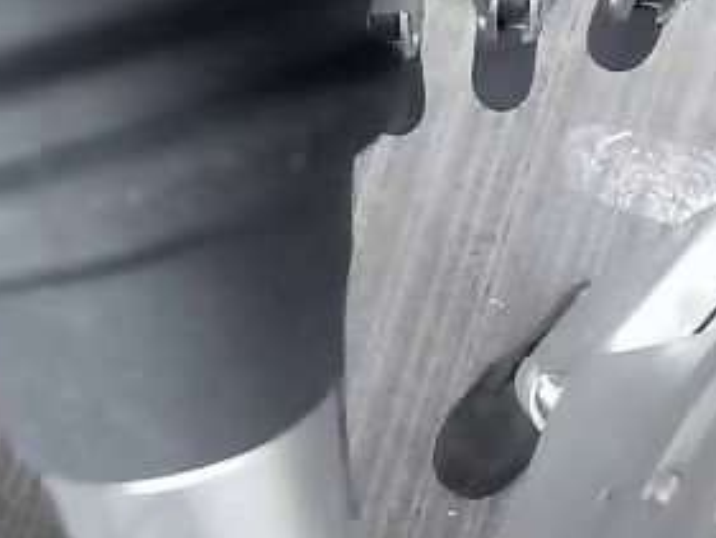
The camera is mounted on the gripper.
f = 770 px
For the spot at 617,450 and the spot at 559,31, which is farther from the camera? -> spot at 559,31
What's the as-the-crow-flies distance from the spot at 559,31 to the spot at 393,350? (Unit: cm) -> 26.3
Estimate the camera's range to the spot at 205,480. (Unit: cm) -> 6.4
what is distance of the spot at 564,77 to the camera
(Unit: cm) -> 56.4
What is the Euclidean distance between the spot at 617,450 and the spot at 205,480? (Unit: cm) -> 17.2
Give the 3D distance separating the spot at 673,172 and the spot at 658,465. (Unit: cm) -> 44.2
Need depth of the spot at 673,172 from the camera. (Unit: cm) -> 54.6
